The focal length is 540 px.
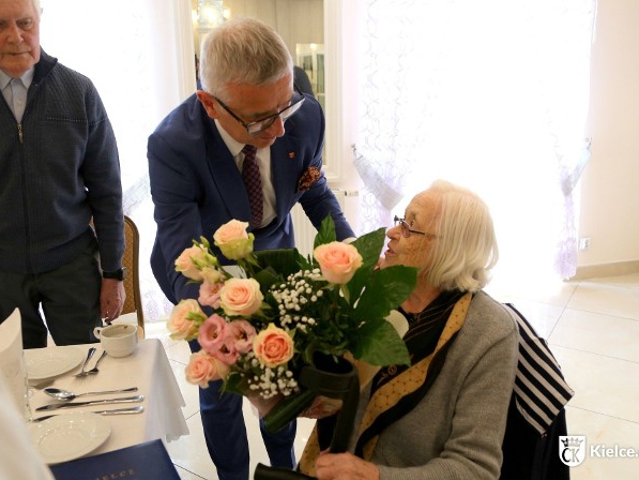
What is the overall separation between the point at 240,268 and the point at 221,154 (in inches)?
24.4

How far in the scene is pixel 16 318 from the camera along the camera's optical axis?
1197 millimetres

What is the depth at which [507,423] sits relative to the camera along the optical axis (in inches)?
51.0

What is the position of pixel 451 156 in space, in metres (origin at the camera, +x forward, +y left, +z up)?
(3.91, -0.95, 0.60)

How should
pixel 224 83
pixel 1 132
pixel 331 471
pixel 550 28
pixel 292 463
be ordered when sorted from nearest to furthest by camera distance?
pixel 331 471 < pixel 224 83 < pixel 1 132 < pixel 292 463 < pixel 550 28

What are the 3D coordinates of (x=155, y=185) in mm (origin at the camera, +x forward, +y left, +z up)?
(1638, 493, 163)

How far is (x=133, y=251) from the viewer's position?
256 cm

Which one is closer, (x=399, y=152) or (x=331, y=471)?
(x=331, y=471)

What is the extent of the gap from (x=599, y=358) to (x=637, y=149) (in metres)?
1.89

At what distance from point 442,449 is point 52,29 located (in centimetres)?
297

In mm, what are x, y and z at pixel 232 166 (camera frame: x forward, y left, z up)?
(1663, 265, 225)

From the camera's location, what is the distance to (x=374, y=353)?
3.07 feet

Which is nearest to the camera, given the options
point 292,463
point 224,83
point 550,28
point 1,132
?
point 224,83

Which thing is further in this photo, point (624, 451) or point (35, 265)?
point (624, 451)

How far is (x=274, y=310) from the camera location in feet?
3.30

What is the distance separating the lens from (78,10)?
119 inches

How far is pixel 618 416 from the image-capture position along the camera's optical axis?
2.61 meters

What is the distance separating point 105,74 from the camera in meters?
3.17

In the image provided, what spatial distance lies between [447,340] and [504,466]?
0.34 metres

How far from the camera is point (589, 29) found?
12.0 feet

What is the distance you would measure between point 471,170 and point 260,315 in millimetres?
3294

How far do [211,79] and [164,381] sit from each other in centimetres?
88

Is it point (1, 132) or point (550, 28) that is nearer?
point (1, 132)
